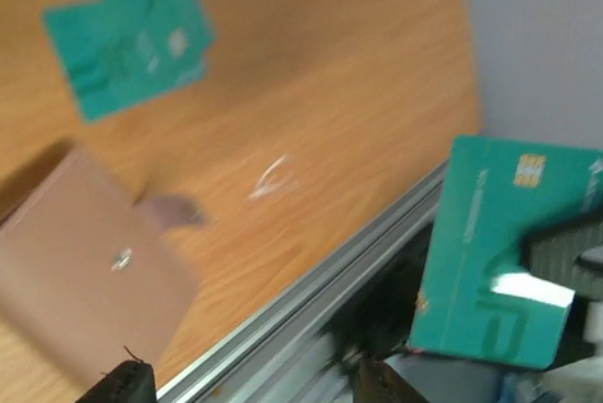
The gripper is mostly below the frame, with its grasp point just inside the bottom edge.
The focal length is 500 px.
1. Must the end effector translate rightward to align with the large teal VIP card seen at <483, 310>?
yep
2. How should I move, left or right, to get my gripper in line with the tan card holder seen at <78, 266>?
left
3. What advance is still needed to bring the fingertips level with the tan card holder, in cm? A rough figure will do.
12
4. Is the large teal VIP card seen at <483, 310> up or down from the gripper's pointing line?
down
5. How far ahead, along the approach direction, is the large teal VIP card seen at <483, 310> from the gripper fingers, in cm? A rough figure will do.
8
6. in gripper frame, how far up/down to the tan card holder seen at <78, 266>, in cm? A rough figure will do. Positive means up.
-5
